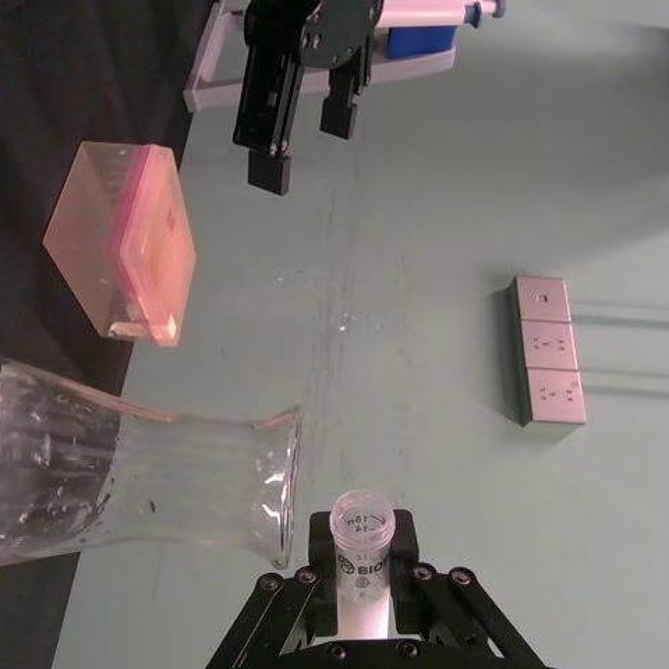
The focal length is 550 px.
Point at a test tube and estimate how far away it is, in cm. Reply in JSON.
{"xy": [361, 519], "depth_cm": 14.6}
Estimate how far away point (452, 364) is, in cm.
85.6
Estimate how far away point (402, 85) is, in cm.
111.5
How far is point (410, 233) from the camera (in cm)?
95.6
